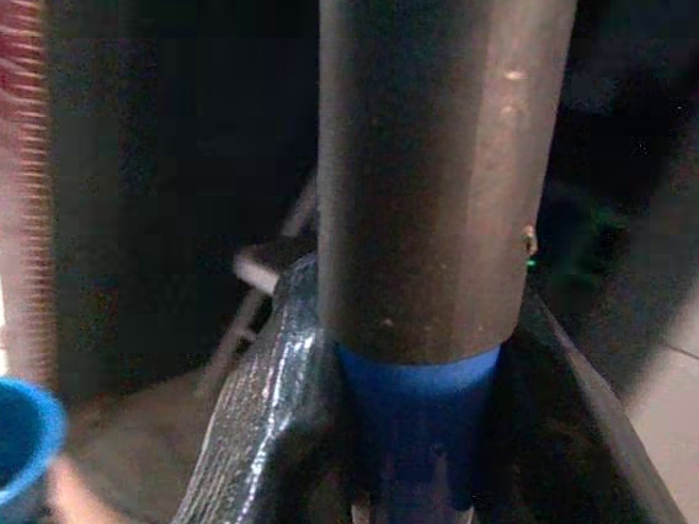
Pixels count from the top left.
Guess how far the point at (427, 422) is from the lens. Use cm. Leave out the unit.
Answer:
6.2
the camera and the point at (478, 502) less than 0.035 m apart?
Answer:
No.
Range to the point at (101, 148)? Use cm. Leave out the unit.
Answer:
81.5
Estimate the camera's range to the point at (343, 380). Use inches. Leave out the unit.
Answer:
2.5
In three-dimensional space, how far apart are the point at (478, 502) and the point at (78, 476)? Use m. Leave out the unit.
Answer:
1.079
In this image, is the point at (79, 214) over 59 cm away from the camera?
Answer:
Yes.
